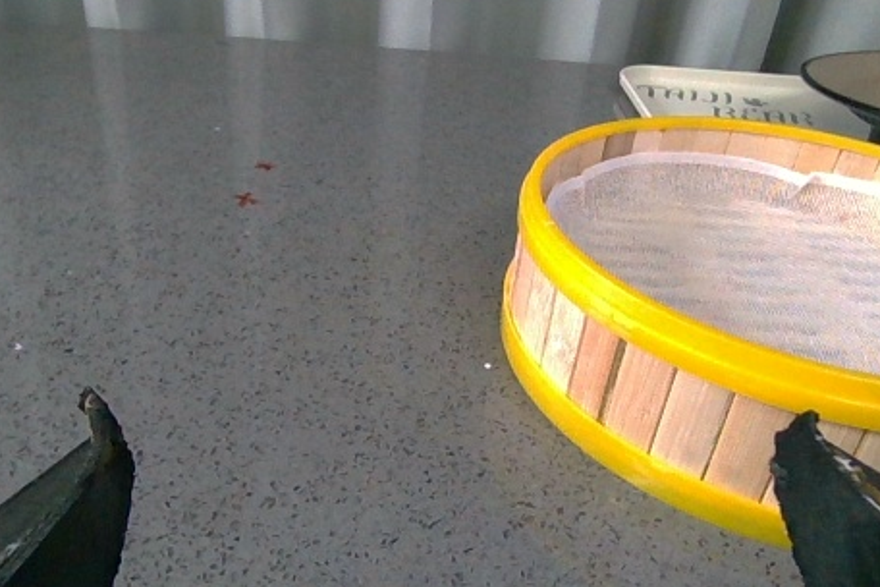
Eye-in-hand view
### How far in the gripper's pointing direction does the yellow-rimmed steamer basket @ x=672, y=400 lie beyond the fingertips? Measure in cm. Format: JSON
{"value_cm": 11.2}

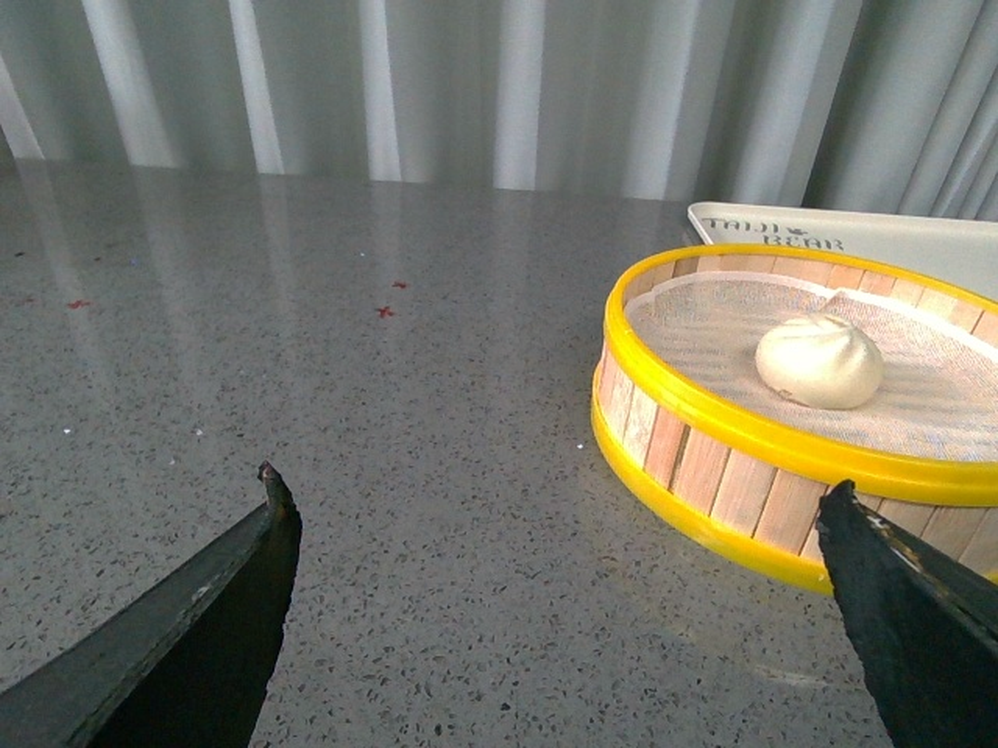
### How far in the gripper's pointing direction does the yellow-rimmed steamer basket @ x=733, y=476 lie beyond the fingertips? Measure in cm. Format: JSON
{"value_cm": 11.0}

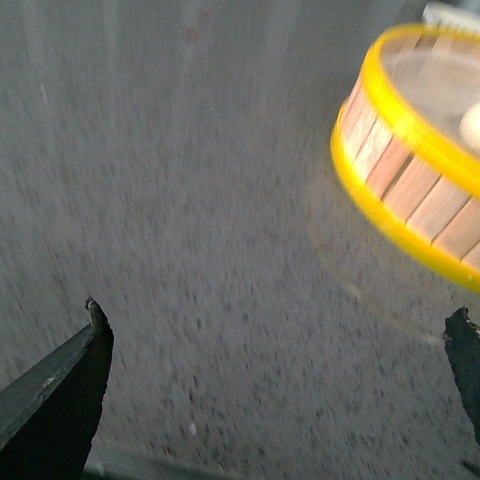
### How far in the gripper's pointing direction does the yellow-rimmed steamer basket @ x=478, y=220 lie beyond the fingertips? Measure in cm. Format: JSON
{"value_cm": 10.0}

